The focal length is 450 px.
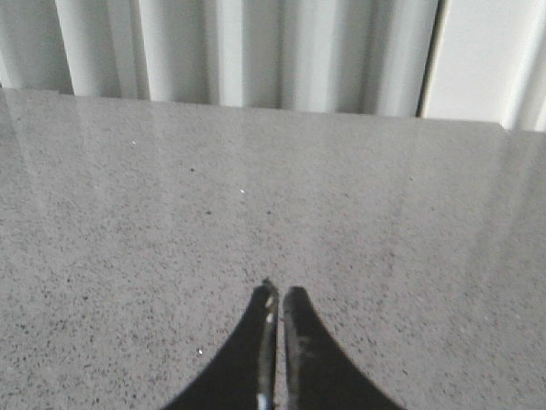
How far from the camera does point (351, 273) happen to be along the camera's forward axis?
37.8cm

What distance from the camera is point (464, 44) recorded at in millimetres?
617

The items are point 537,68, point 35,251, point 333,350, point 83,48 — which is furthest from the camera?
point 83,48

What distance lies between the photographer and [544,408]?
0.912 feet

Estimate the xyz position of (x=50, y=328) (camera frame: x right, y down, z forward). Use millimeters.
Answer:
(-155, 86, 320)

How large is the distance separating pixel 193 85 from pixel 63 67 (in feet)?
0.67

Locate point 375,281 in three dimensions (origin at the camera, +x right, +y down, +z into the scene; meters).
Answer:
(0.085, 0.063, 0.371)

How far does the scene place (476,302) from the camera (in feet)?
1.16

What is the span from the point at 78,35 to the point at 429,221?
1.889 ft

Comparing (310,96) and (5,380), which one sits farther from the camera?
(310,96)

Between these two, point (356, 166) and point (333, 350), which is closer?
point (333, 350)

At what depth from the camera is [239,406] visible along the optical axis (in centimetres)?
6.6

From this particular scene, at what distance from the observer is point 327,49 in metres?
0.65

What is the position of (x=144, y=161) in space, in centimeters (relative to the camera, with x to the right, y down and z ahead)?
(-15.2, -5.1, 53.5)

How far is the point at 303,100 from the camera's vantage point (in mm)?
705

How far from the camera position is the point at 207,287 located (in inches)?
14.13

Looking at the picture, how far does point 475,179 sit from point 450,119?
0.610 feet

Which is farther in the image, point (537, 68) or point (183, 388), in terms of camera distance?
point (537, 68)

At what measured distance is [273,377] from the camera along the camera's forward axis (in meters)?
0.07

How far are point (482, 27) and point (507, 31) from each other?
0.112 ft

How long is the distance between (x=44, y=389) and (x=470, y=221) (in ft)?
1.27

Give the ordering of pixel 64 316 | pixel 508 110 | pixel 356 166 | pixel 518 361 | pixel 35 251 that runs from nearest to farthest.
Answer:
pixel 518 361 < pixel 64 316 < pixel 35 251 < pixel 356 166 < pixel 508 110

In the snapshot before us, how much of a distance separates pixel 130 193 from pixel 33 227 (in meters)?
0.10
